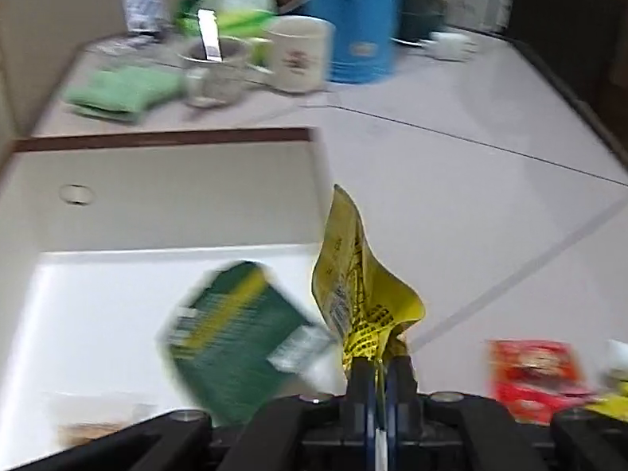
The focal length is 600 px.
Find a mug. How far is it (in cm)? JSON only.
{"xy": [299, 54], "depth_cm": 71.6}
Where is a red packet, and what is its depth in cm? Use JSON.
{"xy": [534, 368], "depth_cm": 41.6}
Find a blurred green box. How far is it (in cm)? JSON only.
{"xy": [235, 340], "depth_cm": 37.9}
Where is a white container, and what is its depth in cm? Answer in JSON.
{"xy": [156, 197], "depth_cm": 45.8}
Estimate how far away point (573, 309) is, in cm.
49.4
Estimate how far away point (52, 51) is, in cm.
129.6
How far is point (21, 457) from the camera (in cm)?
31.7
